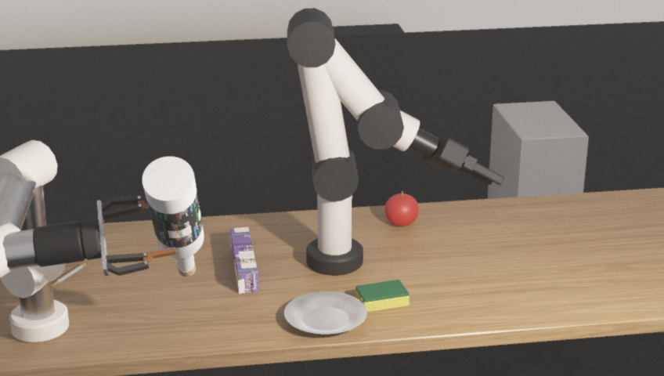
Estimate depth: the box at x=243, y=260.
2.16 metres
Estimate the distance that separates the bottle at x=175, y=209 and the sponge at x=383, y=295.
0.54 metres
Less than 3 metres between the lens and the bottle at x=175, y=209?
yes
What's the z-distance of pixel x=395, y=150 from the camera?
4.32 metres
